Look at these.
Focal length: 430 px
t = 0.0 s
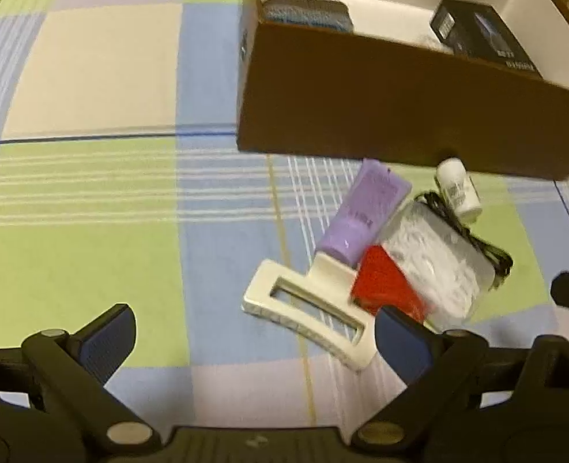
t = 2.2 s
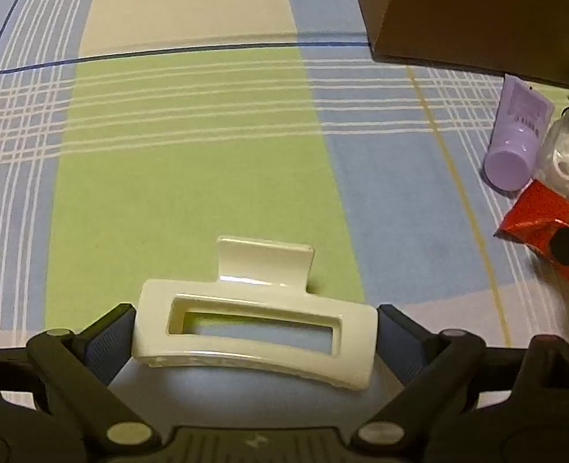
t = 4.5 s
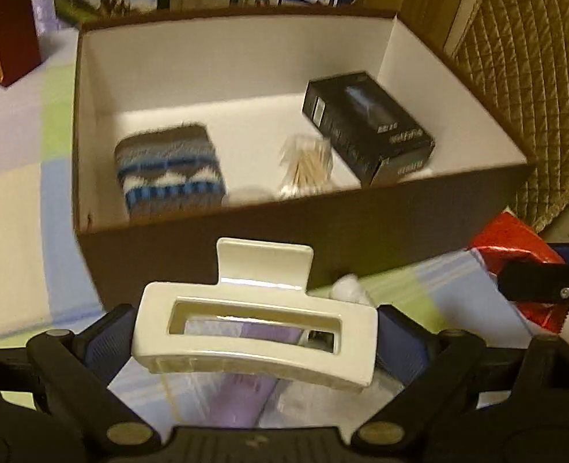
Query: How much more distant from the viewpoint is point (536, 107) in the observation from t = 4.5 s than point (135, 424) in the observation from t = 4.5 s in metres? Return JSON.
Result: {"answer_m": 0.658}
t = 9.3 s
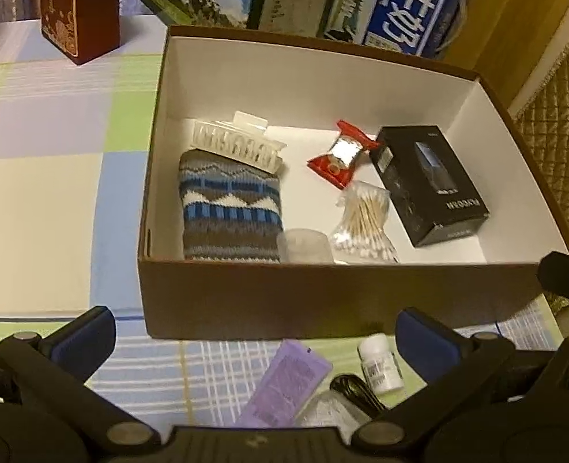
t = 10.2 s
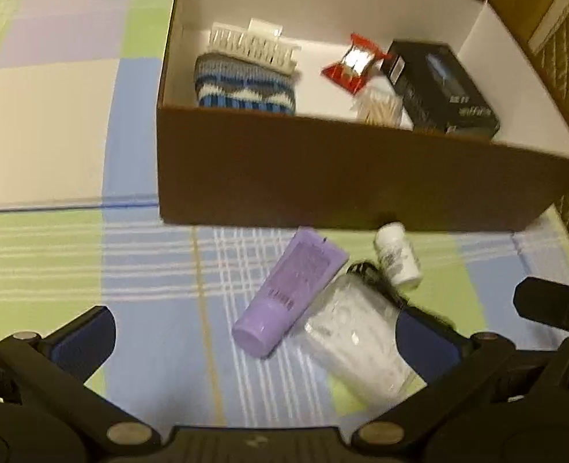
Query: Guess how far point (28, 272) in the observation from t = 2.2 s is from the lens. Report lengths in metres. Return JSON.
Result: {"answer_m": 0.181}
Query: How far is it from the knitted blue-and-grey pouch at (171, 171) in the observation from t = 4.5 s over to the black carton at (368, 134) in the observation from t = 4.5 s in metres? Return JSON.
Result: {"answer_m": 0.185}
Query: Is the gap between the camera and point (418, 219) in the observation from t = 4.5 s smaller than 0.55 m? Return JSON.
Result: {"answer": true}
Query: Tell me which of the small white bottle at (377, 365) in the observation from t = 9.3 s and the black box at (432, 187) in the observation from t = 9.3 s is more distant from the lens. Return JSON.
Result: {"answer": "black box"}
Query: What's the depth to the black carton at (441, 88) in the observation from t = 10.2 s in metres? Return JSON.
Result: {"answer_m": 0.392}
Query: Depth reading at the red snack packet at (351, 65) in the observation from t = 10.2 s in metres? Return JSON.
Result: {"answer_m": 0.412}
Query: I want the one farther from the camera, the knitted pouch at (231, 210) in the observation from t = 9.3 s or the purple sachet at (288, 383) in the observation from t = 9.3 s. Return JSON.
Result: {"answer": "knitted pouch"}
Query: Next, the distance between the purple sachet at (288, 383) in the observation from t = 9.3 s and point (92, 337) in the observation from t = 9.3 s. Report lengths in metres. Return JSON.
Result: {"answer_m": 0.210}
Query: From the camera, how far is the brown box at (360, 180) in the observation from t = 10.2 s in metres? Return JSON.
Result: {"answer_m": 0.281}
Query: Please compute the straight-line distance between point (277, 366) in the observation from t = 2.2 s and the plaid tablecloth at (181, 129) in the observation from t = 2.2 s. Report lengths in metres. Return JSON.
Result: {"answer_m": 0.142}
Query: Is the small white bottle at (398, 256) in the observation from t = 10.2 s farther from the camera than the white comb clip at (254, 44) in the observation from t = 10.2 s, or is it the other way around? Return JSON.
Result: {"answer": "white comb clip"}
